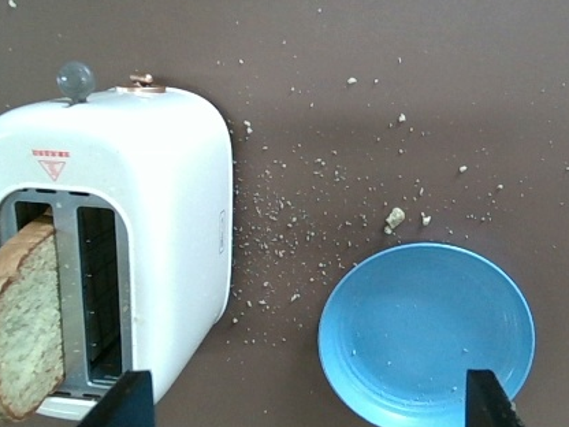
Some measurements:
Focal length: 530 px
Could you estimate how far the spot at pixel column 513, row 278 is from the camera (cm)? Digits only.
47.5
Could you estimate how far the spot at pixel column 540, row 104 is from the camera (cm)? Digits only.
42.5
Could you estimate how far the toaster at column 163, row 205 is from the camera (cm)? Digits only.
34.9
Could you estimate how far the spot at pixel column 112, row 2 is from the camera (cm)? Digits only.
46.6
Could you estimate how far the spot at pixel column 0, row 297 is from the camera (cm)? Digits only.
31.1
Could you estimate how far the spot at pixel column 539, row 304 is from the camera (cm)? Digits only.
47.8
